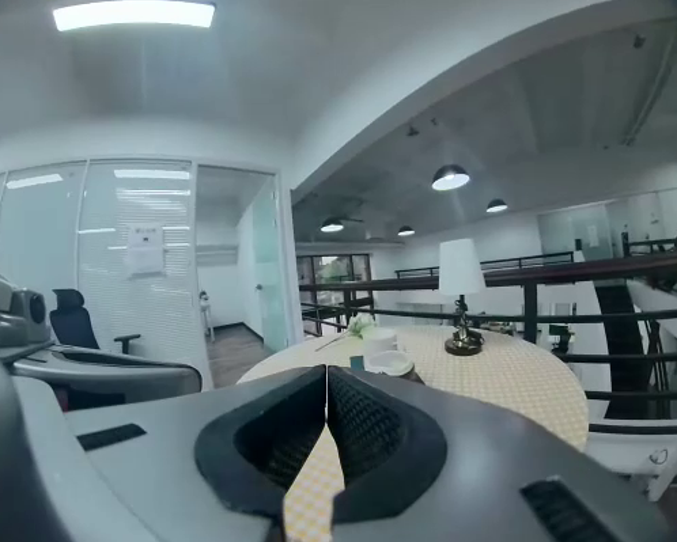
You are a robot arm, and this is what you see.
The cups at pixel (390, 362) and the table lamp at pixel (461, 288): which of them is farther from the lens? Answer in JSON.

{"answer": "table lamp"}

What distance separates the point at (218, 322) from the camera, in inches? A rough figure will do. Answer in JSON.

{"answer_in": 156}

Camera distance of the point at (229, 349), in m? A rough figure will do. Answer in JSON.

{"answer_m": 2.87}

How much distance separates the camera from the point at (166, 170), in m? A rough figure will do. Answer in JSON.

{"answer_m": 1.45}

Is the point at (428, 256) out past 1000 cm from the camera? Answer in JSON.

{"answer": false}

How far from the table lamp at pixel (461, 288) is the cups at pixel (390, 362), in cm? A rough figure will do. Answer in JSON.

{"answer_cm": 36}

